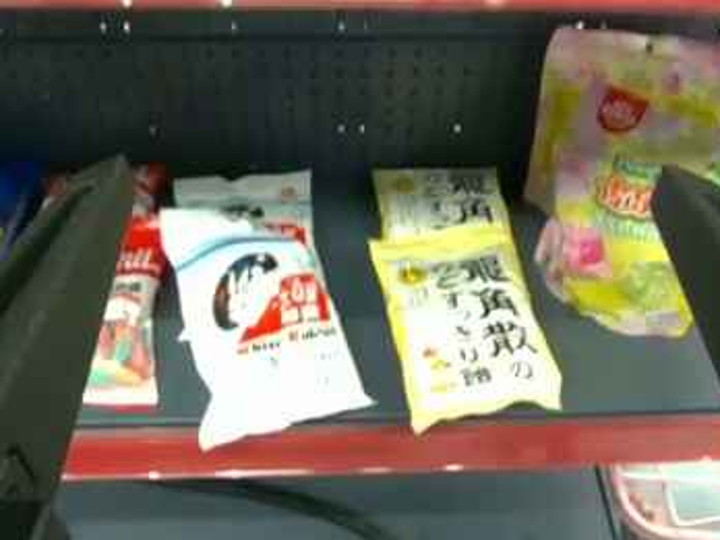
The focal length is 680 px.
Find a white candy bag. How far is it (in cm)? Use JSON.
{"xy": [261, 330], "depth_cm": 52.4}
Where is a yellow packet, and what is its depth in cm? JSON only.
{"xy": [468, 340], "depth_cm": 54.4}
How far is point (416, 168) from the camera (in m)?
0.681
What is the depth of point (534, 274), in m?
0.612
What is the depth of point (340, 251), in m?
0.623
